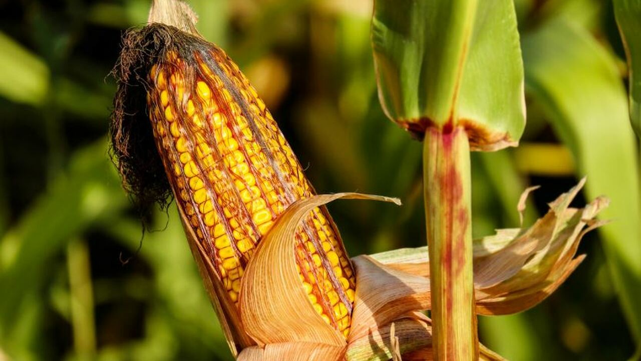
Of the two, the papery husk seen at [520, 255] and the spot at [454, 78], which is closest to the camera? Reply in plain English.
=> Between the papery husk seen at [520, 255] and the spot at [454, 78], the one closer to the camera is the spot at [454, 78].
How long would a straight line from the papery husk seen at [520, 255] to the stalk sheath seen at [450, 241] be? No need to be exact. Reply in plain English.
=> The papery husk seen at [520, 255] and the stalk sheath seen at [450, 241] are 10 cm apart.
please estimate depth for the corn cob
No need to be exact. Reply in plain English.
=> From the viewpoint of this photo, the corn cob is 62 cm away.
